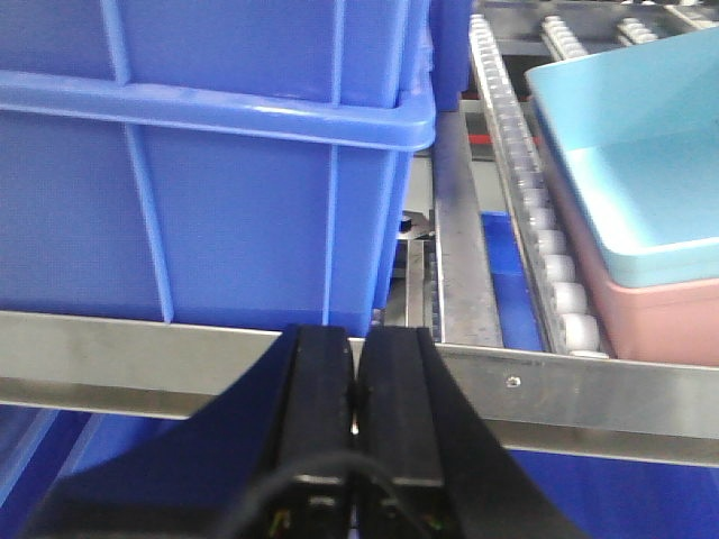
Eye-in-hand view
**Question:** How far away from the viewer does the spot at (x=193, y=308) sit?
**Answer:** 351 mm.

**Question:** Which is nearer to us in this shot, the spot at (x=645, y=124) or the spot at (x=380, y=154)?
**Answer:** The spot at (x=380, y=154).

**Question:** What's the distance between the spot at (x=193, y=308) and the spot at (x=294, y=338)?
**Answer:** 257 mm.

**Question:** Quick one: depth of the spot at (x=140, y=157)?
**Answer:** 282 mm.

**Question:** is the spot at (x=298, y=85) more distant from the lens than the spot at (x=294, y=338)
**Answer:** Yep.

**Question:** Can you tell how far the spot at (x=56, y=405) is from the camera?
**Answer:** 409 mm.

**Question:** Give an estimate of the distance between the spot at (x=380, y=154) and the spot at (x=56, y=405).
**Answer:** 311 mm.

